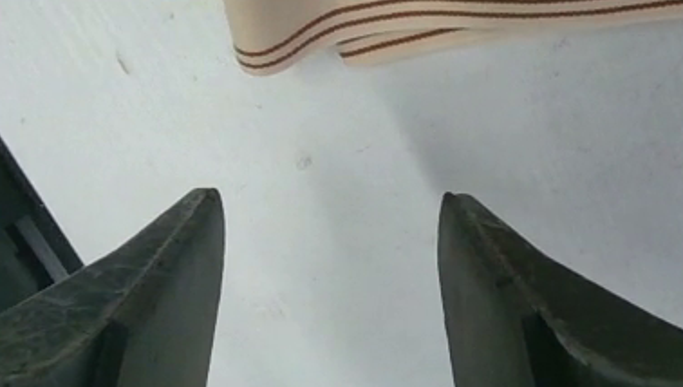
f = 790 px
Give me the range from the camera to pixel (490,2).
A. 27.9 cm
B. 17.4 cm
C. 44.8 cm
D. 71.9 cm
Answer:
B
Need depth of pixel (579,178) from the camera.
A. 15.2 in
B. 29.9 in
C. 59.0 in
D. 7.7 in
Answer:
D
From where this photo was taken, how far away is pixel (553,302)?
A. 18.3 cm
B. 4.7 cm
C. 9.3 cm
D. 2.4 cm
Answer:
C
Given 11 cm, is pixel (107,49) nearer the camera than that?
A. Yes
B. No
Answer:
B
